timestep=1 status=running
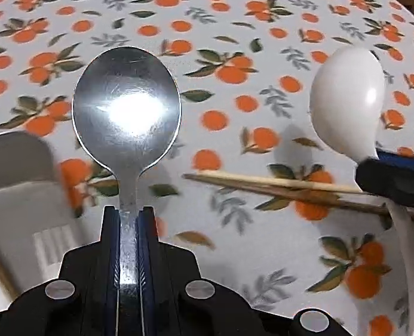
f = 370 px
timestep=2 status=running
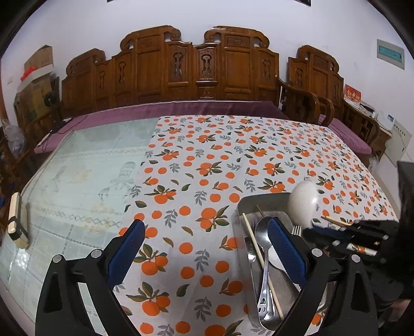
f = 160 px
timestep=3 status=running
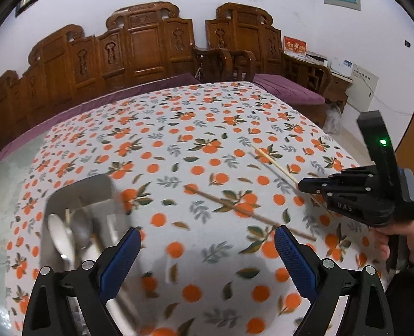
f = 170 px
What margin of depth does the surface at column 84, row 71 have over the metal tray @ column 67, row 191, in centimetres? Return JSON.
{"answer_cm": 66.0}
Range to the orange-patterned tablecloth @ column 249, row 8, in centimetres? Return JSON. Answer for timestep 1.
{"answer_cm": 39.7}
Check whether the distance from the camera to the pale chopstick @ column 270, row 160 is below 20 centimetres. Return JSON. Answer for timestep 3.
{"answer": false}
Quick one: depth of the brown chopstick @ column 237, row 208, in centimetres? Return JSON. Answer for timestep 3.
{"answer_cm": 23.2}
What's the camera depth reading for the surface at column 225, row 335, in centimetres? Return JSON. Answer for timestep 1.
{"answer_cm": 7.1}
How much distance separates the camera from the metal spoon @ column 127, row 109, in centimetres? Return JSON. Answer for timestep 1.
{"answer_cm": 13.7}
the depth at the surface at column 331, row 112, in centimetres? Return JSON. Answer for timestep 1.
{"answer_cm": 18.0}
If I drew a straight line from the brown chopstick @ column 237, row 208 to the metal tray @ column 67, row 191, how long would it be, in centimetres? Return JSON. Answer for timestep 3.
{"answer_cm": 25.1}
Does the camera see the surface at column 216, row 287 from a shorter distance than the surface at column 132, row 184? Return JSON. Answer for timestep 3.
{"answer": true}
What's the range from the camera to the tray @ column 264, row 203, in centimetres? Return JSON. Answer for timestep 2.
{"answer_cm": 26.6}
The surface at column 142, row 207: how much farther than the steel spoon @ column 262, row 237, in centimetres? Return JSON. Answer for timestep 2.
{"answer_cm": 6.1}
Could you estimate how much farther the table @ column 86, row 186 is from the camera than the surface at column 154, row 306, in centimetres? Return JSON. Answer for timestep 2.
{"answer_cm": 17.2}
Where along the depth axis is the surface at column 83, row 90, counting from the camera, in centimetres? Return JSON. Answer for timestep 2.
{"answer_cm": 100.4}
